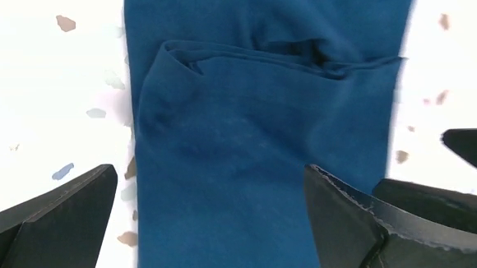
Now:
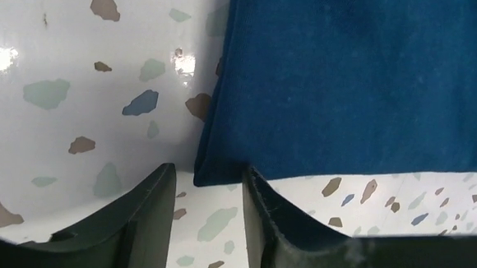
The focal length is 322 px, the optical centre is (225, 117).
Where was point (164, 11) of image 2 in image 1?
hidden
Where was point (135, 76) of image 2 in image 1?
hidden
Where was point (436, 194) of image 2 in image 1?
out of view
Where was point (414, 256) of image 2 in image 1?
on the gripper
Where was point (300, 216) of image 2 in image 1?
on the gripper
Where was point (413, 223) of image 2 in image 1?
out of view
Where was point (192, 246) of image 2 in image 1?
out of view
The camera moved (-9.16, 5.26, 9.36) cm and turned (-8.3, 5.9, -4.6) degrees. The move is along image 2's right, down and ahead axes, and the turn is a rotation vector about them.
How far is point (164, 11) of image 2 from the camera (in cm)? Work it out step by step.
In image 1: hidden, so can't triangulate
Estimated depth ≈ 11.9 cm
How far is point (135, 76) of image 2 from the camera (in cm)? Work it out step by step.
In image 1: hidden, so can't triangulate
Estimated depth ≈ 12.5 cm
